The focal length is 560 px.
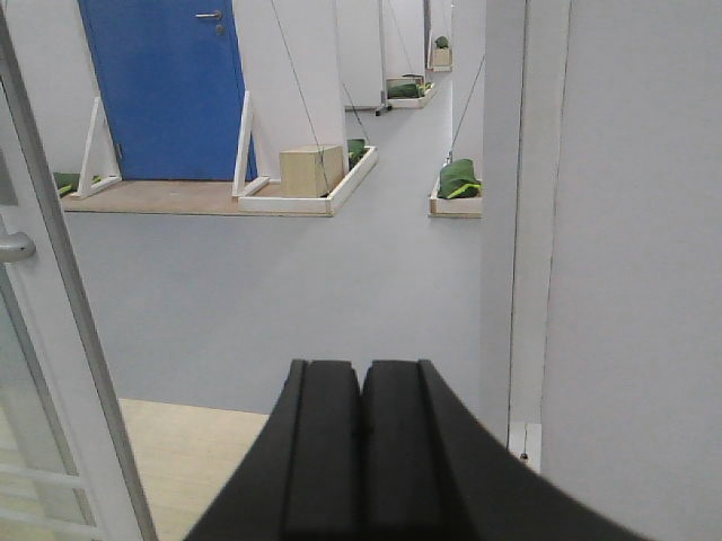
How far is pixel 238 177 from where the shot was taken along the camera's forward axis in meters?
3.31

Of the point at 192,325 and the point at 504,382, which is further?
the point at 192,325

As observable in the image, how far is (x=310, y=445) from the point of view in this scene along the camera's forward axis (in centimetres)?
8.4

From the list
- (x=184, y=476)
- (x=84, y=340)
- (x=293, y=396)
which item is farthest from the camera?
(x=184, y=476)

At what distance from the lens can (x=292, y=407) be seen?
0.304ft

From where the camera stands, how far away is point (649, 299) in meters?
0.51

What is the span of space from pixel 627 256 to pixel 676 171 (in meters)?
0.08

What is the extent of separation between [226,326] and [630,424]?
1.62 meters

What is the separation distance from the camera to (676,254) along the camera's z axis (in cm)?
49.0

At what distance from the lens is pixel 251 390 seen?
5.413 ft

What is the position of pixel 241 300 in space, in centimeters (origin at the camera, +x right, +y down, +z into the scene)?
(-45.5, 18.4, 218.1)

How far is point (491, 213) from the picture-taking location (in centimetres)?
50.9

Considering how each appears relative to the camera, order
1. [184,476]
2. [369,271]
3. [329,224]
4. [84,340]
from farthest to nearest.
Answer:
[329,224] → [369,271] → [184,476] → [84,340]

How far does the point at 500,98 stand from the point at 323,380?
1.366 ft

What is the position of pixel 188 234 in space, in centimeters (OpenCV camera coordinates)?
(-87.3, -9.5, 288.1)

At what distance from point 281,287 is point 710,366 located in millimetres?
1839

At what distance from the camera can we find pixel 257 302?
2.15 m

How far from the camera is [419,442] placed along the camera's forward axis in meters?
0.09

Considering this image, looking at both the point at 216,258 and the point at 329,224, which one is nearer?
the point at 216,258

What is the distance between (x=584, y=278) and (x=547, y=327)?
62 mm

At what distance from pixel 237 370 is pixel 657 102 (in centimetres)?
152.2

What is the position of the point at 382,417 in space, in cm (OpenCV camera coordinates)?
(0.4, 2.7, 9.2)

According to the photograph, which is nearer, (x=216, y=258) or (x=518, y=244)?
(x=518, y=244)
